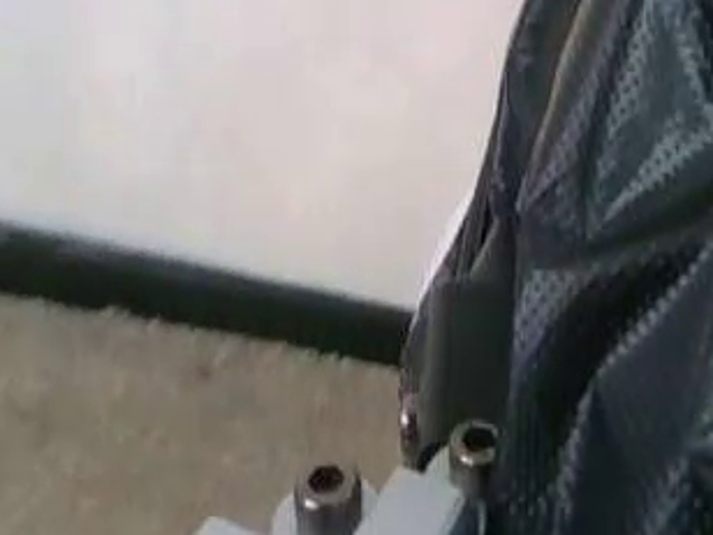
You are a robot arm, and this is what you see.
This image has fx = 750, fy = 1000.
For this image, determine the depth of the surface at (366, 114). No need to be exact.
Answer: Seen from the camera, the surface at (366, 114) lies at a depth of 50 cm.
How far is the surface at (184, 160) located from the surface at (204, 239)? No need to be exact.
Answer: A straight line from the surface at (184, 160) to the surface at (204, 239) would be 6 cm long.
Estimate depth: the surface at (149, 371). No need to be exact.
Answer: From the viewpoint of this photo, the surface at (149, 371) is 59 cm away.
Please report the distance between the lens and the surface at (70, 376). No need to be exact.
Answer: The distance between the lens and the surface at (70, 376) is 57 cm.
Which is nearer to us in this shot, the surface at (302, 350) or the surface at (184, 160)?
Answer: Between the surface at (302, 350) and the surface at (184, 160), the one closer to the camera is the surface at (184, 160).
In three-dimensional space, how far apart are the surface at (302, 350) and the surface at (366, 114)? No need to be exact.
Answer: Taking depth into account, the surface at (302, 350) and the surface at (366, 114) are 18 cm apart.
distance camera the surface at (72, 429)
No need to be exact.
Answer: The depth of the surface at (72, 429) is 55 cm.
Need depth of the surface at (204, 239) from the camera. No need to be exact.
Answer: The surface at (204, 239) lies at roughly 57 cm from the camera.
